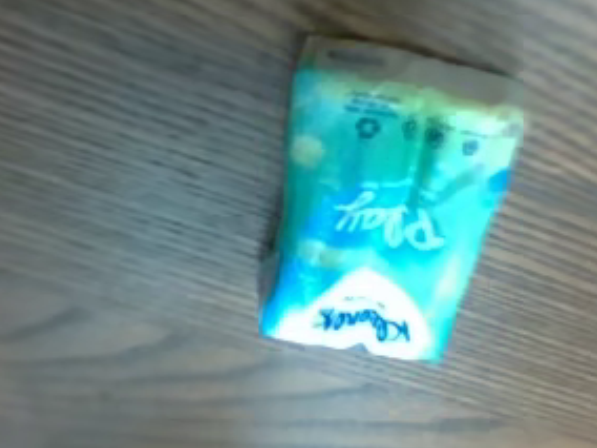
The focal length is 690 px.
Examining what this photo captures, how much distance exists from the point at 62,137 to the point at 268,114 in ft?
0.18

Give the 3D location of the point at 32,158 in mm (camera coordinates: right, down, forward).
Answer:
(-68, -17, 190)

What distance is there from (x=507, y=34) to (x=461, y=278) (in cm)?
5.9

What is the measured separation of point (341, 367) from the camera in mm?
221

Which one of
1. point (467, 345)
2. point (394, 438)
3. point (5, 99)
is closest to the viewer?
point (5, 99)

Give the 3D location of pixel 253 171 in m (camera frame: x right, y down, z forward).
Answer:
(-0.011, -0.014, 0.186)

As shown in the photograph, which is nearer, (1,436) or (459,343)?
(459,343)

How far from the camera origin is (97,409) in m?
0.24

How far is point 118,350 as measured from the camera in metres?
0.23

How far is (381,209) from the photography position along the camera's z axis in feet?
0.50

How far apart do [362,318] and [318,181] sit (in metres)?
0.04

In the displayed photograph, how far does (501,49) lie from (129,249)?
0.380 ft

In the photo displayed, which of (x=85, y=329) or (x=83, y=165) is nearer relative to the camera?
(x=83, y=165)

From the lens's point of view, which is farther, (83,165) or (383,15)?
(83,165)

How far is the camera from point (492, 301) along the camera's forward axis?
201 mm

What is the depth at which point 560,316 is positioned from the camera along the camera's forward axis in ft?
0.66

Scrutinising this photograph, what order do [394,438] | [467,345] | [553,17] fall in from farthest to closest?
[394,438] → [467,345] → [553,17]

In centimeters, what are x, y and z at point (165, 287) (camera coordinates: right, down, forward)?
(-3.9, 1.9, 20.9)

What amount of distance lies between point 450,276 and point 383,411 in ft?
0.28

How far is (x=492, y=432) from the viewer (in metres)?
0.23

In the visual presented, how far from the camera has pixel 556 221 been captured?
184mm

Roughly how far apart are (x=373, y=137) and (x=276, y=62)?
1.48 inches

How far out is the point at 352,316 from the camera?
170mm
